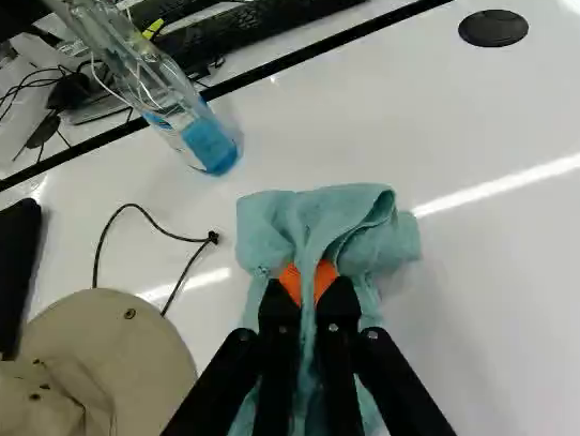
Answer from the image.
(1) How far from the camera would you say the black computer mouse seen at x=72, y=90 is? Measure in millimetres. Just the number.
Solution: 487
